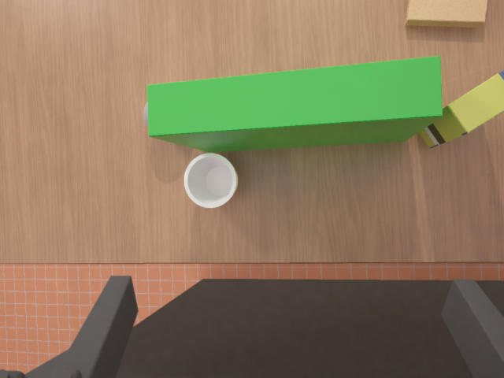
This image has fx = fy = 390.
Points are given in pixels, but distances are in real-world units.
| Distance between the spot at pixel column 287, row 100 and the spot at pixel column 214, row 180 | 21 cm |
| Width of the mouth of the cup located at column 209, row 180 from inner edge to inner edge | 6 cm |
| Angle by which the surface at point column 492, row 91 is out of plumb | 90 degrees |
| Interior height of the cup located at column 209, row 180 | 4 cm |
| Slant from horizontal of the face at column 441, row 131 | 90 degrees |
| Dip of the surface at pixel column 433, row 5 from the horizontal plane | 0 degrees |
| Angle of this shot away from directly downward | 12 degrees |
